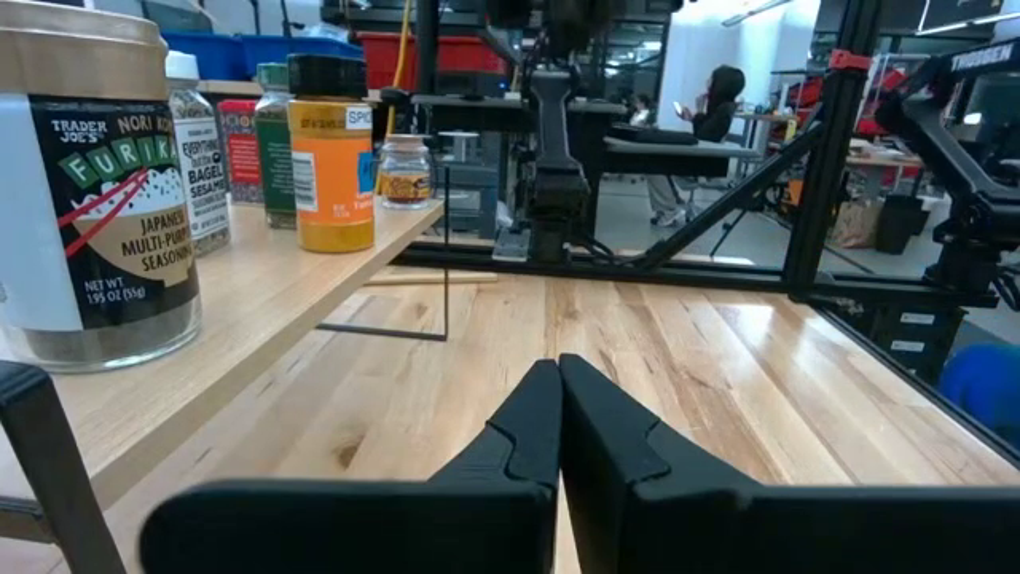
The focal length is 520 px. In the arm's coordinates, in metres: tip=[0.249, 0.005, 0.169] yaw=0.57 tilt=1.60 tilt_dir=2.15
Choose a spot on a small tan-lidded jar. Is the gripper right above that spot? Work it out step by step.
Small tan-lidded jar: at (101, 308)
Going straight down, the gripper lands: below the image
Offset right in the image ≈ -0.150 m
Offset up in the image ≈ 0.063 m
Image right, in the arm's axes = (cos(yaw), sin(yaw)) = (cos(0.57), sin(0.57)) = (0.842, 0.540)
Image up, in the arm's axes = (-sin(yaw), cos(yaw)) = (-0.540, 0.842)
Move = offset right * image right + offset up * image up = -0.150 * (0.842, 0.540) + 0.063 * (-0.540, 0.842) = (-0.160, -0.028) m
Target = tip + move = (0.249, 0.005) + (-0.160, -0.028) = (0.089, -0.023) m
Length of the move = sqrt((-0.160)^2 + (-0.028)^2) = 0.162 m
Lined up (within 0.02 m)? 0.162 >= 0.02, so no
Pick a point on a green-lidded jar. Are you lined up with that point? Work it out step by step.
Green-lidded jar: at (271, 109)
Going straight down, the gripper lands: below the image
Offset right in the image ≈ -0.175 m
Offset up in the image ≈ 0.259 m
Image right, in the arm's axes = (cos(yaw), sin(yaw)) = (cos(0.57), sin(0.57)) = (0.842, 0.540)
Image up, in the arm's axes = (-sin(yaw), cos(yaw)) = (-0.540, 0.842)
Move = offset right * image right + offset up * image up = -0.175 * (0.842, 0.540) + 0.259 * (-0.540, 0.842) = (-0.287, 0.124) m
Target = tip + move = (0.249, 0.005) + (-0.287, 0.124) = (-0.038, 0.129) m
Length of the move = sqrt((-0.287)^2 + 0.124^2) = 0.313 m
Lined up (within 0.02 m)? 0.313 >= 0.02, so no
